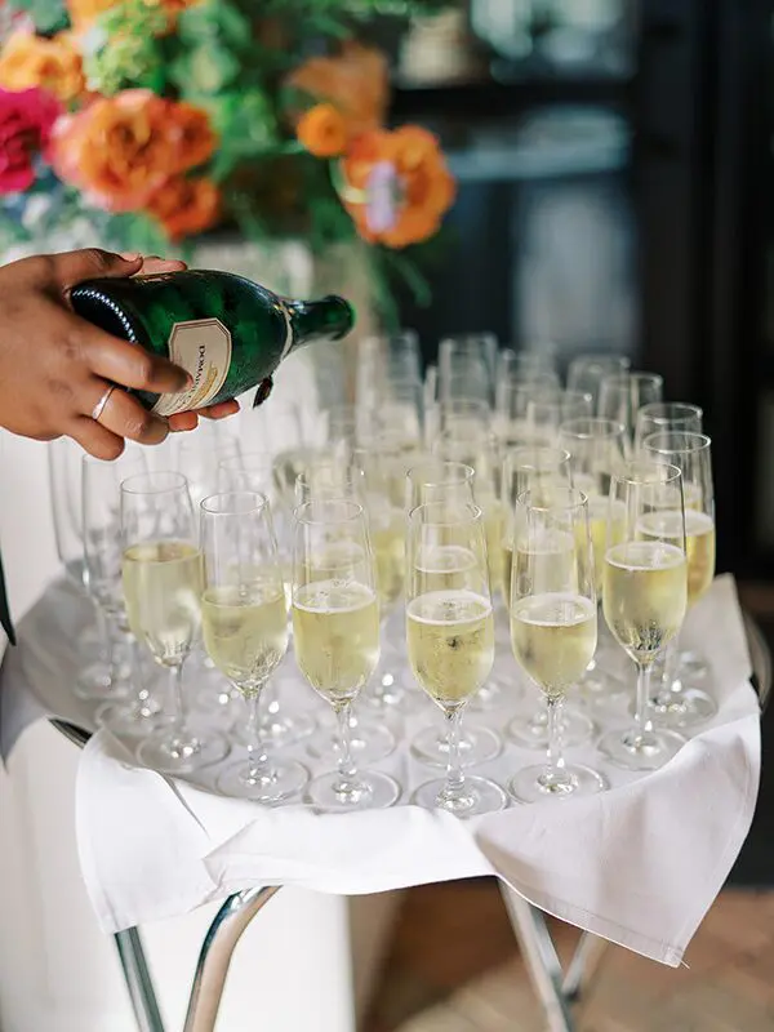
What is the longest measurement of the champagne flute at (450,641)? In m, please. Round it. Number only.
0.2

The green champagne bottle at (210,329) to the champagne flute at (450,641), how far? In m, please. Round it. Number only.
0.3

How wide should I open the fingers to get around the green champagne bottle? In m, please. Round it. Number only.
0.1

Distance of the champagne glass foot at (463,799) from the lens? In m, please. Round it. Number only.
1.4

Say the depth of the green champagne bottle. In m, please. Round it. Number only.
1.4

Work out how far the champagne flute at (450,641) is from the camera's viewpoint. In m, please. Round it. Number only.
1.4

